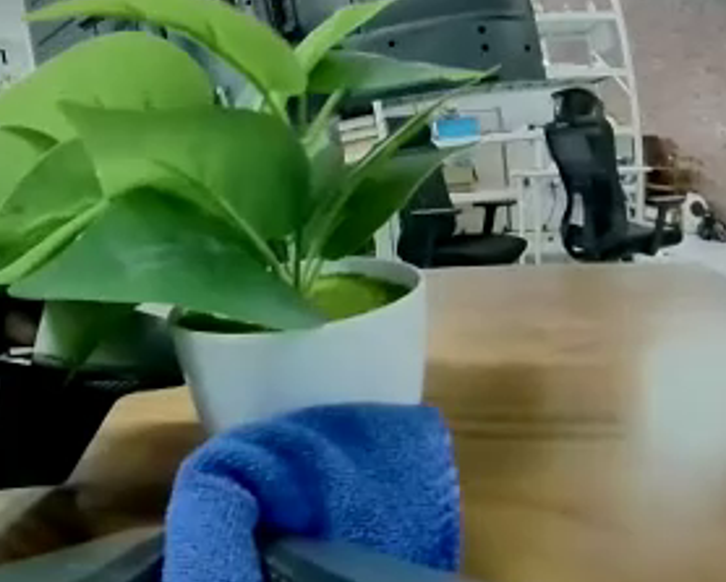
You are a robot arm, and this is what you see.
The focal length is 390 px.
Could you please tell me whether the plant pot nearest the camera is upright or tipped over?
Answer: It is upright.
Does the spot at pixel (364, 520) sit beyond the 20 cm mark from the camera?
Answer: nope
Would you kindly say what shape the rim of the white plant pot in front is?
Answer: Round
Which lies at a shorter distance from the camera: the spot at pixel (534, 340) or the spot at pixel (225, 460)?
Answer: the spot at pixel (225, 460)
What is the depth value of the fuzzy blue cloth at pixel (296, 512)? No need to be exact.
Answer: 10 cm
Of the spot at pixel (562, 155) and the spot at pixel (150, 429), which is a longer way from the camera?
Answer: the spot at pixel (562, 155)
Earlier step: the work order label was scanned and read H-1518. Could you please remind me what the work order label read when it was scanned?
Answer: H-1518
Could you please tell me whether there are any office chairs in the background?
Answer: Yes, there are.
